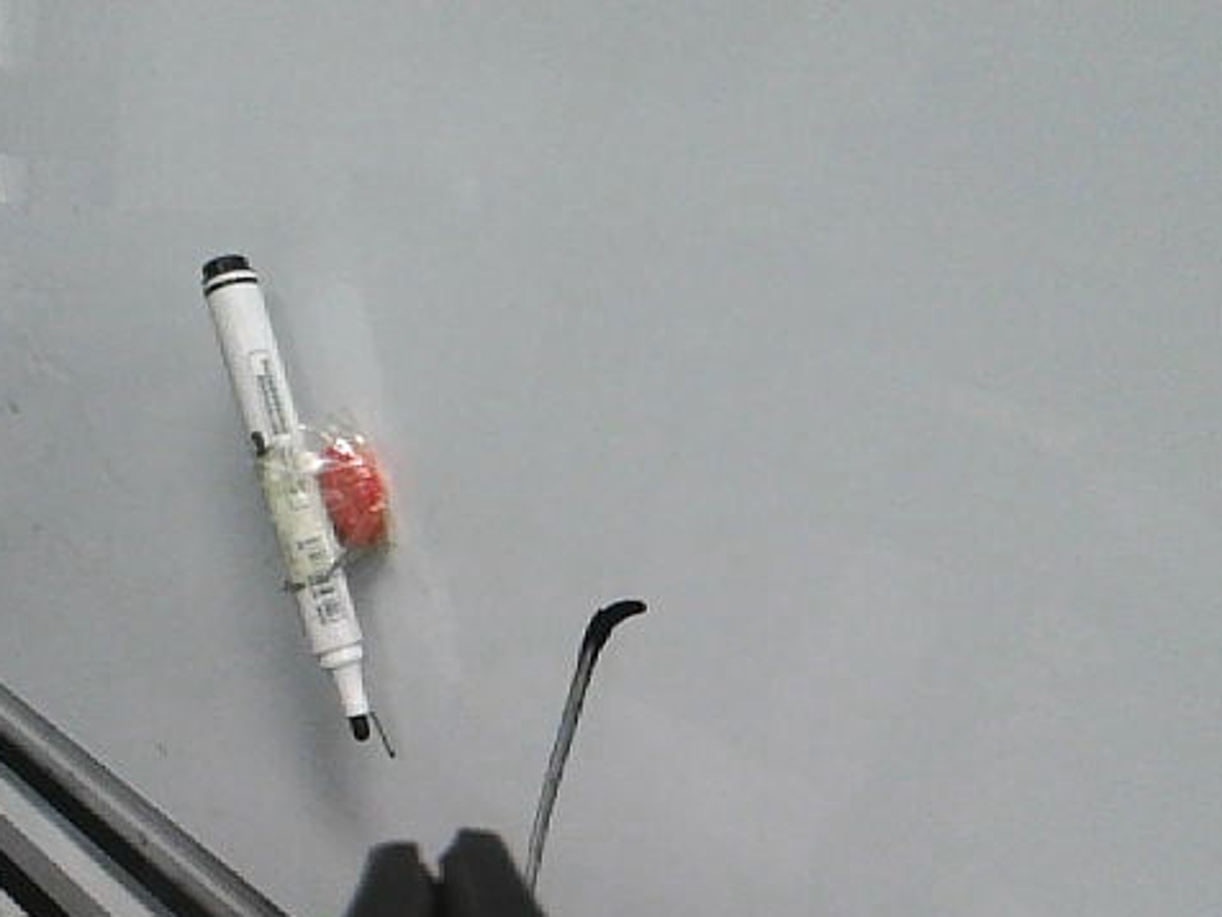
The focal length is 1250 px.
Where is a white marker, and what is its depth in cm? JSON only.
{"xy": [311, 550], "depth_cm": 33.8}
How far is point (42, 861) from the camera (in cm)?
51.0
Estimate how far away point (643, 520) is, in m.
0.287
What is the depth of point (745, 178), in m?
0.256
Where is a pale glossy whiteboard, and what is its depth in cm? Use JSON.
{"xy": [812, 327], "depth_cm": 25.1}
